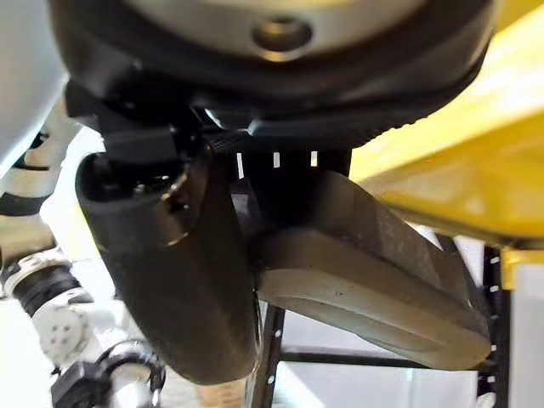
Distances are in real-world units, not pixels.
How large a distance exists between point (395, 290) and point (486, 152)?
90 mm

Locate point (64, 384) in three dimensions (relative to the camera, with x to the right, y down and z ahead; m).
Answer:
(-0.183, 0.149, 0.223)

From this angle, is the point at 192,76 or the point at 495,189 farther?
the point at 495,189

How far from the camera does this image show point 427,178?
0.501 ft

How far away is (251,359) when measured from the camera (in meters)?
0.085

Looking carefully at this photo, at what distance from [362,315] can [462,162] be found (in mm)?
100

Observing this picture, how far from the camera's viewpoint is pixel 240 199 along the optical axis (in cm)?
8.6

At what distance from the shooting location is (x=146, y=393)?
238 mm

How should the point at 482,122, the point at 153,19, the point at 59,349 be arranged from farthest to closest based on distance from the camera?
the point at 59,349 > the point at 482,122 > the point at 153,19

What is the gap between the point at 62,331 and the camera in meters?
0.254

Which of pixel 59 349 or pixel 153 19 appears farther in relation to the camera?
pixel 59 349

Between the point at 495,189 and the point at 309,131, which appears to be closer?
the point at 309,131

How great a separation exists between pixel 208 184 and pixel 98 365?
0.273 meters

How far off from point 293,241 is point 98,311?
0.275m

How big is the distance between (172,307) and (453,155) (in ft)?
0.476

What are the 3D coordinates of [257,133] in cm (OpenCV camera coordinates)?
(-0.3, -1.9, 6.1)

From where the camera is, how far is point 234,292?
6.6 centimetres

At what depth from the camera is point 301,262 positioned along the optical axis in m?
0.078

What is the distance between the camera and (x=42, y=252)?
29.5 cm

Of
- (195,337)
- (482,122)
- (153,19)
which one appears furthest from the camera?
(482,122)

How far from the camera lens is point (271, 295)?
0.273 ft

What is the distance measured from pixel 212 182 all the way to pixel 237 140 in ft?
0.060

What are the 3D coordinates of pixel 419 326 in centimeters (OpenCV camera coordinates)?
(5.4, 4.2, 9.5)
